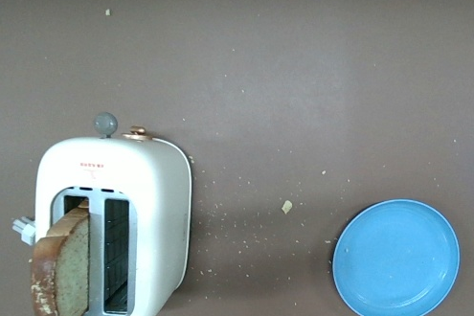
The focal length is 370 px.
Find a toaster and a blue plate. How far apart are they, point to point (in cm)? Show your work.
Toaster: at (112, 232), depth ≈ 41.2 cm
Blue plate: at (396, 260), depth ≈ 58.2 cm
Gap across the image ≈ 36.8 cm
Depth gap = 58.2 - 41.2 = 17.0 cm
Straight-line distance = sqrt(gap across the image^2 + depth gap^2) = sqrt(36.8^2 + 17.0^2) = 40.5 cm
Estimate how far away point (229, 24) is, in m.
0.51
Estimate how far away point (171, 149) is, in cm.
49.4
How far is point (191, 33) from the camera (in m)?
0.51
